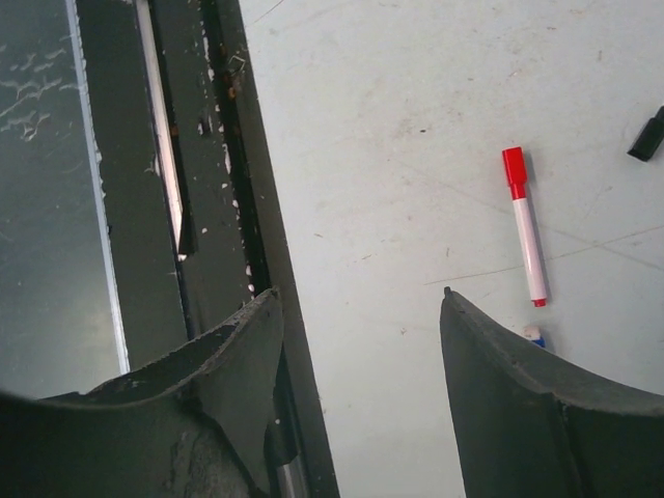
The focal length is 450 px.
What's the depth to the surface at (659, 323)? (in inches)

10.3

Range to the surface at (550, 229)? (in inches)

11.2

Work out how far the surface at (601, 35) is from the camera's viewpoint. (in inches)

11.2

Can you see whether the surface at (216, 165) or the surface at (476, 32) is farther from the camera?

surface at (216, 165)

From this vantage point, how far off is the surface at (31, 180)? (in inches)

16.4

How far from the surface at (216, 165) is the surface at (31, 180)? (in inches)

7.2

